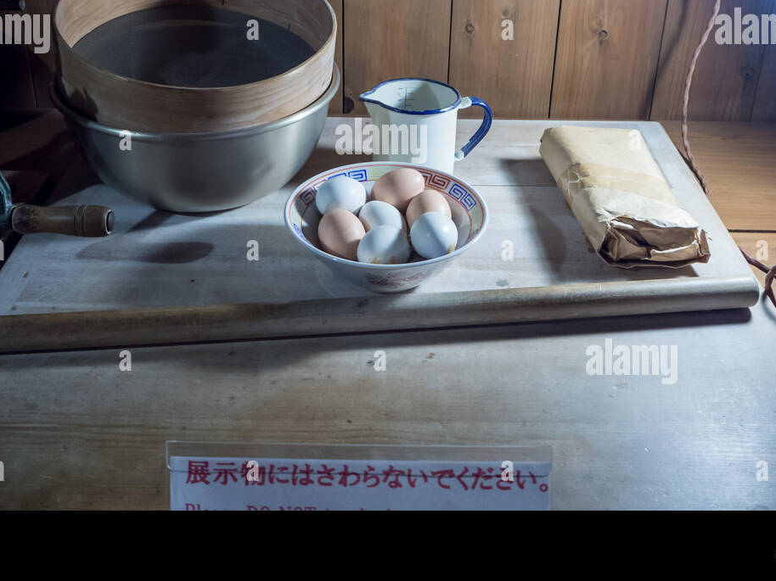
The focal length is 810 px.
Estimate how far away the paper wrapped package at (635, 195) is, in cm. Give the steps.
Edge pixels: (543, 132), (706, 260)
Physical size ≈ 25.2 cm
Apparent size = √((706 − 543)² + (260 − 132)²) = 207 px
Distance from the camera = focal length × physical size ÷ apparent size = 810 × 25.2 ÷ 207 = 98.6 cm
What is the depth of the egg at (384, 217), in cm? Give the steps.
Edge pixels: (358, 216), (402, 215)
Physical size ≈ 4.9 cm
Apparent size = √((402 − 358)² + (216 − 215)²) = 44 px
Distance from the camera = focal length × physical size ÷ apparent size = 810 × 4.9 ÷ 44 = 90.2 cm
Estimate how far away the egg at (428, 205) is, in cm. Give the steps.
Edge pixels: (405, 213), (448, 201)
Physical size ≈ 4.9 cm
Apparent size = √((448 − 405)² + (213 − 201)²) = 45 px
Distance from the camera = focal length × physical size ÷ apparent size = 810 × 4.9 ÷ 45 = 88.2 cm
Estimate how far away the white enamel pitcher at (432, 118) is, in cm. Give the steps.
Edge pixels: (358, 99), (492, 122)
Physical size ≈ 17.6 cm
Apparent size = √((492 − 358)² + (122 − 99)²) = 136 px
Distance from the camera = focal length × physical size ÷ apparent size = 810 × 17.6 ÷ 136 = 104.8 cm
